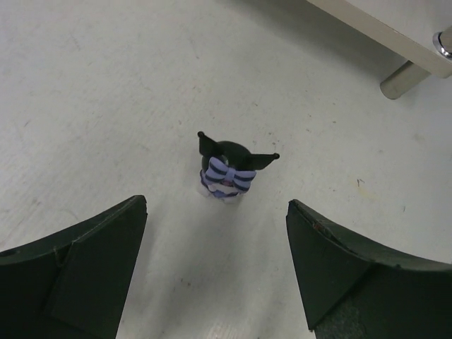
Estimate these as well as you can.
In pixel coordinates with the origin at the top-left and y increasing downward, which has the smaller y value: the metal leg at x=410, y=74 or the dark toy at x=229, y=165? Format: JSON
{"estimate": "the metal leg"}
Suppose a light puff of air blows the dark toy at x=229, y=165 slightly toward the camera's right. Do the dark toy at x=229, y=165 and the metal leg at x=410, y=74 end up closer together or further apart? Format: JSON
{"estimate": "closer together"}
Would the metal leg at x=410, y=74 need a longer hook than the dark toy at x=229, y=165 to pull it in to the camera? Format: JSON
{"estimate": "yes"}
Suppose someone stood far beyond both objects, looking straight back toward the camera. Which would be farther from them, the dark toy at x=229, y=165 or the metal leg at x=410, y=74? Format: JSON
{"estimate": "the dark toy"}
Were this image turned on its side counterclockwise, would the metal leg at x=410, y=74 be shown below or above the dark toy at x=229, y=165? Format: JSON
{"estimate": "above"}
